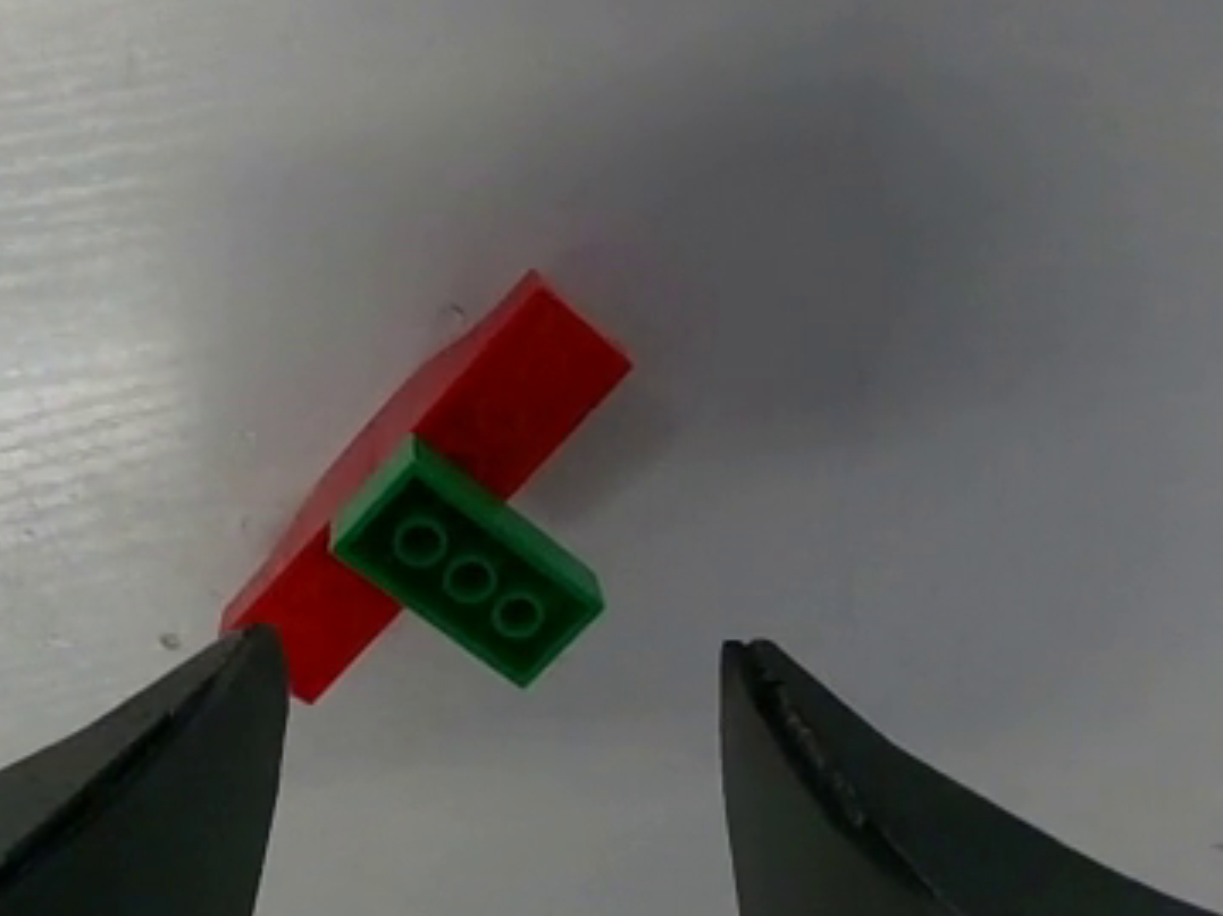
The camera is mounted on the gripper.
<question>How far away does the small green plastic brick sit from the point where this was shot?
(A) 23.5 centimetres (B) 11.6 centimetres (C) 33.5 centimetres (D) 16.6 centimetres</question>
<answer>D</answer>
<question>Please report the distance between the lens and the long red lego.
(A) 5.6 centimetres (B) 28.4 centimetres (C) 9.7 centimetres (D) 16.6 centimetres</question>
<answer>D</answer>
<question>the small green plastic brick, width</question>
<answer>1.7 centimetres</answer>
<question>What's the straight distance from the small green plastic brick at (424, 529) over to the long red lego at (522, 383)?</question>
<answer>2.2 centimetres</answer>
<question>Tell me the actual length of the small green plastic brick.
(A) 3.3 centimetres (B) 6.9 centimetres (C) 4.8 centimetres</question>
<answer>A</answer>
